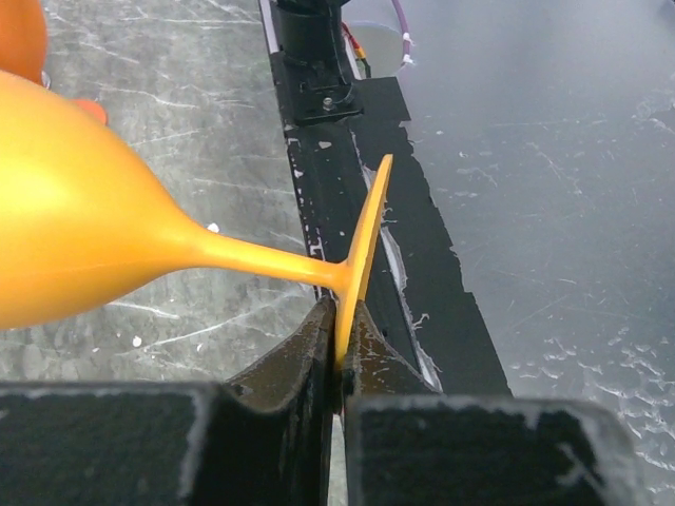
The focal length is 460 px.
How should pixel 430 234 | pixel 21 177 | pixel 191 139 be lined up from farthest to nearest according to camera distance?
pixel 191 139
pixel 430 234
pixel 21 177

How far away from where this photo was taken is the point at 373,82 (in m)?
0.463

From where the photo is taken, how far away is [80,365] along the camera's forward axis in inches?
12.87

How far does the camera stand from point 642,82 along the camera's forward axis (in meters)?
0.461

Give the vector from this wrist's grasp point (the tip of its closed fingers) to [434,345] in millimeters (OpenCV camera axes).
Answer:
(66, 47, 170)

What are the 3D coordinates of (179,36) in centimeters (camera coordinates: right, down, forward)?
(-17.6, -24.3, 51.8)

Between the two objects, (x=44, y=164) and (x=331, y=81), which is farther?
(x=331, y=81)

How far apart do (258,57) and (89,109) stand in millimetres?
178

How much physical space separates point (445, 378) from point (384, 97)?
11.12 inches

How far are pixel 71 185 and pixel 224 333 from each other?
22.9 cm

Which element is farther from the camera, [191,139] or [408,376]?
[191,139]

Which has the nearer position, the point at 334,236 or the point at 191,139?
the point at 334,236

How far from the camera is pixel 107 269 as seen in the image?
0.124 meters

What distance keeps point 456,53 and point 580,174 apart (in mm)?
193

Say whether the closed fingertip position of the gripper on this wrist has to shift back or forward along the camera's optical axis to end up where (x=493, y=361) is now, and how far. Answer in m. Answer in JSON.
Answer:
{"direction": "forward", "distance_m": 0.163}

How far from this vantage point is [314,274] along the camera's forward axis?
131mm

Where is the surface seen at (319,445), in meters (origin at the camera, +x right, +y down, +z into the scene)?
(-0.003, 0.034, 0.080)

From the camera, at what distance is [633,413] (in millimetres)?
292

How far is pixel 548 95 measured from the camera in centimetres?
45.0

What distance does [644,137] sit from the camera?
0.420m

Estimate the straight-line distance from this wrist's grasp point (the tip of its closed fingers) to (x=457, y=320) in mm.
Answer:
201

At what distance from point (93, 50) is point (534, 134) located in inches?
18.68

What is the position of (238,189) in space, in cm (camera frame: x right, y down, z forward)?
(-8.6, -5.6, 40.4)

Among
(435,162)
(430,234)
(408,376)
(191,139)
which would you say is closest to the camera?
(408,376)

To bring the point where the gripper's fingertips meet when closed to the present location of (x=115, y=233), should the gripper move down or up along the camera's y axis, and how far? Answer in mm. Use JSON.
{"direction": "up", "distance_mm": 24}

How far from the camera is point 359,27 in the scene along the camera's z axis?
0.515 meters

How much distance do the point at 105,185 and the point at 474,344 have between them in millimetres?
265
